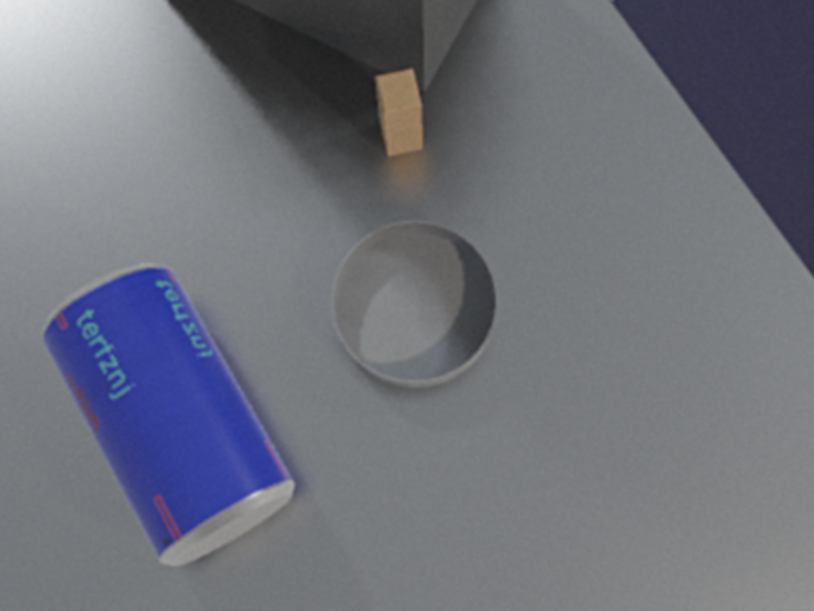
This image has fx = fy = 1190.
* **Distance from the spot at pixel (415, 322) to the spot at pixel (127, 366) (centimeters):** 14 centimeters
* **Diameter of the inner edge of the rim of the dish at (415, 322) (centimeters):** 8 centimeters
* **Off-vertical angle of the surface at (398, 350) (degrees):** 90°
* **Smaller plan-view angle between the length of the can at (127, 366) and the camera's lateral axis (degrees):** 59°
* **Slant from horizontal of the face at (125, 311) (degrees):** 16°
